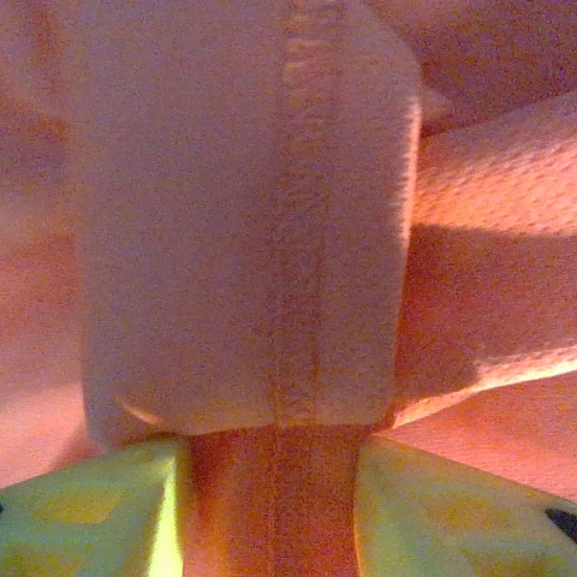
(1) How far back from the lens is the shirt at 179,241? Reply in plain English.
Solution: The camera sees the shirt at 179,241 at a depth of 85 mm.
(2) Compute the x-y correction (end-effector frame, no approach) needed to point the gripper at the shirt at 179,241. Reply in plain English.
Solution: For a straight-on approach to the shirt at 179,241, shift the end effector 17 mm to the left and 42 mm up.
